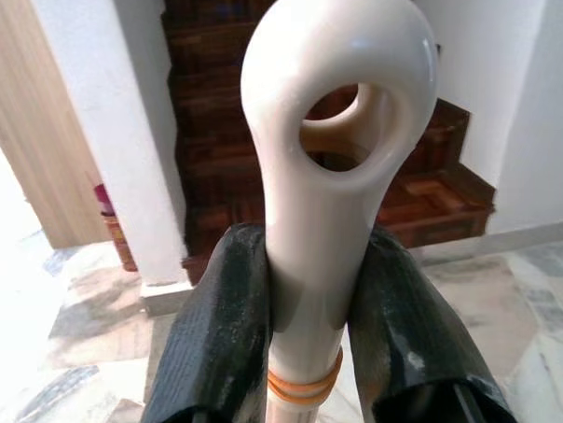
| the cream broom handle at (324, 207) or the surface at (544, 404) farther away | The surface at (544, 404). |
